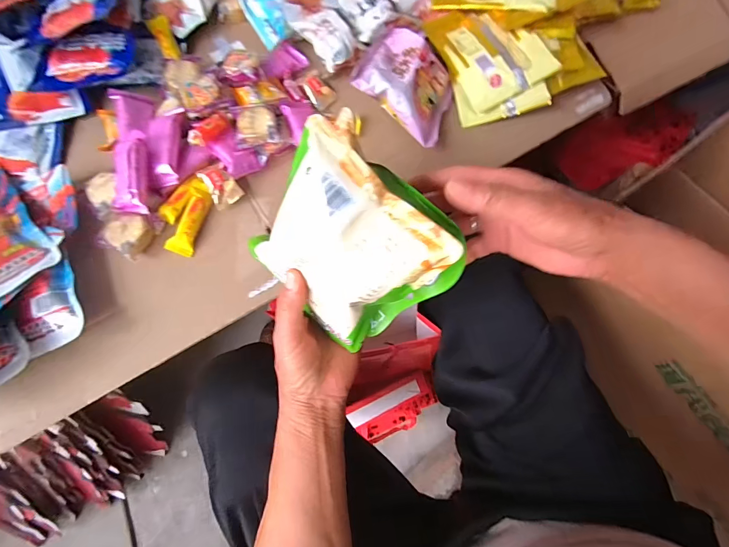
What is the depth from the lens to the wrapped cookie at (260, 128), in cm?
39.7
